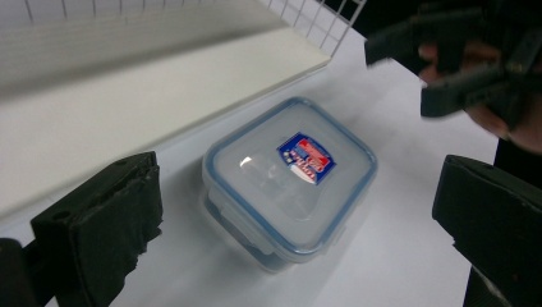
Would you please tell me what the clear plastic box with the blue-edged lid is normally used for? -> It is normally used for storing food.
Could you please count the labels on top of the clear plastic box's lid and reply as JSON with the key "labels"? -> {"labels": 1}
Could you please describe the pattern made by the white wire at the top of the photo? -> The white wire forms a row of thin, evenly spaced bars.
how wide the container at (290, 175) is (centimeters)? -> Roughly 9.3 cm.
